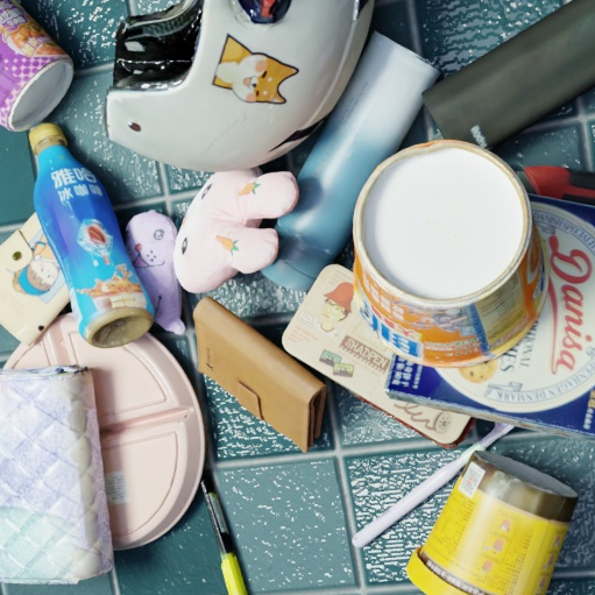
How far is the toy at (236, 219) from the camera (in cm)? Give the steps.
Edges: (290, 172), (186, 290)
Physical span ≈ 13.0 cm
Span in pixels = √((290 − 186)² + (290 − 172)²) = 157 px
Focal length ≈ 1070 px
Distance from the camera = focal length × physical span / span in pixels = 1070 × 13.0 / 157 = 88.6 cm
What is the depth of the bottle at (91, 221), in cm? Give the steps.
Edges: (42, 123), (124, 345)
Physical span ≈ 20.8 cm
Span in pixels = √((124 − 42)² + (345 − 123)²) = 237 px
Distance from the camera = focal length × physical span / span in pixels = 1070 × 20.8 / 237 = 93.9 cm
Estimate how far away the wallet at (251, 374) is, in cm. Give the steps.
Edges: (194, 327), (322, 423)
Physical span ≈ 13.7 cm
Span in pixels = √((322 − 194)² + (423 − 327)²) = 160 px
Distance from the camera = focal length × physical span / span in pixels = 1070 × 13.7 / 160 = 91.6 cm
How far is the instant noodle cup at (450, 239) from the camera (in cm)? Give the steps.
Edges: (448, 139), (448, 367)
Physical span ≈ 16.3 cm
Span in pixels = 367 − 139 = 228 px
Distance from the camera = focal length × physical span / span in pixels = 1070 × 16.3 / 228 = 76.5 cm
